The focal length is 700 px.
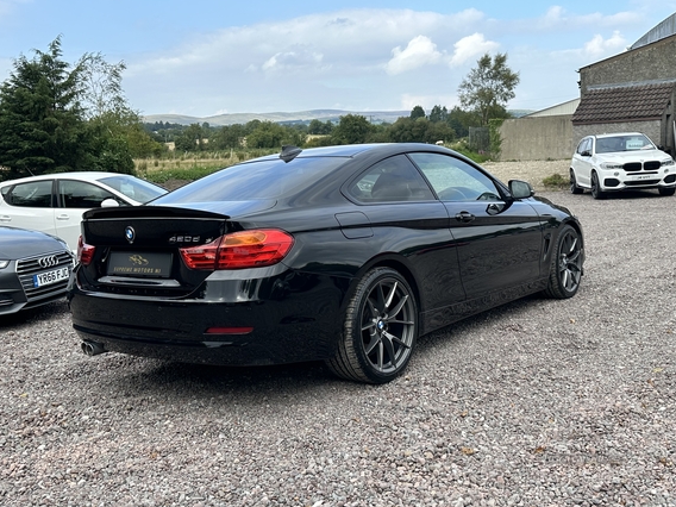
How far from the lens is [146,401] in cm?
419

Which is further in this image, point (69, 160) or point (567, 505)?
point (69, 160)

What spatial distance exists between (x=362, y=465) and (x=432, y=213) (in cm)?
210

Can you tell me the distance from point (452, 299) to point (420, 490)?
211 cm

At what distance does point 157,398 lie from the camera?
4.25m

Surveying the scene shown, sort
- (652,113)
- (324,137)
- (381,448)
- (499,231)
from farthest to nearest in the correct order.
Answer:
1. (324,137)
2. (652,113)
3. (499,231)
4. (381,448)

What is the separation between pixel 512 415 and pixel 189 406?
1814 millimetres

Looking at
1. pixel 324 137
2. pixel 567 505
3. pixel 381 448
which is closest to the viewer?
pixel 567 505

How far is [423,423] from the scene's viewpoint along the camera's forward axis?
3.68m

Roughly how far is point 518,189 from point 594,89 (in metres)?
21.9

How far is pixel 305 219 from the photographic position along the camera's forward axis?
398cm

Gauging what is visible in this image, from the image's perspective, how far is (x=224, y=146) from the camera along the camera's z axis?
75585mm

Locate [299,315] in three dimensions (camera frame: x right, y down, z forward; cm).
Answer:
(-21, 34, 384)

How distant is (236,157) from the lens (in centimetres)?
4648

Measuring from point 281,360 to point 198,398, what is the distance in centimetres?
69

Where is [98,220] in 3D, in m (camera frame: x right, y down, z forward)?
(-1.42, -0.19, 4.17)

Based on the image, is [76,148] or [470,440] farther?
[76,148]

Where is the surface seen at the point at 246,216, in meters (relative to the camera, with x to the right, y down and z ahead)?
(-0.49, -0.20, 3.83)

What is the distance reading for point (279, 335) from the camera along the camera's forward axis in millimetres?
3791

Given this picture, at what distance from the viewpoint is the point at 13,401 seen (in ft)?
14.1

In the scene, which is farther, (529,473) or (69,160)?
(69,160)

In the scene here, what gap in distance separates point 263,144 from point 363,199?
2839 inches

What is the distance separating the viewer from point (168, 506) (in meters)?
2.91
